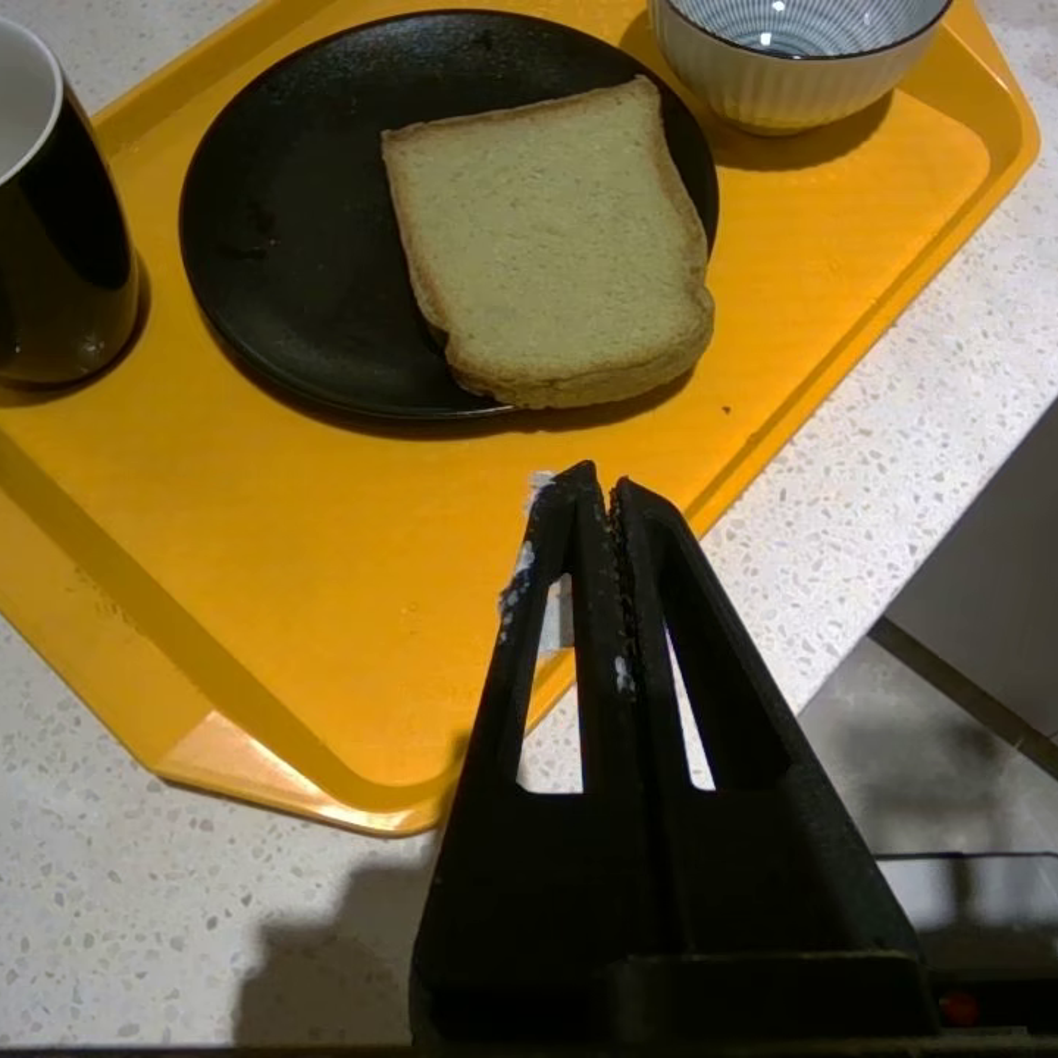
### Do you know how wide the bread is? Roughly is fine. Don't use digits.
Four inches.

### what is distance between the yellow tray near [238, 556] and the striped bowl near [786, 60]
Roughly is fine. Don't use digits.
Ten inches.

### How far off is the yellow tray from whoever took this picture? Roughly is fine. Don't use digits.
Thirteen inches.

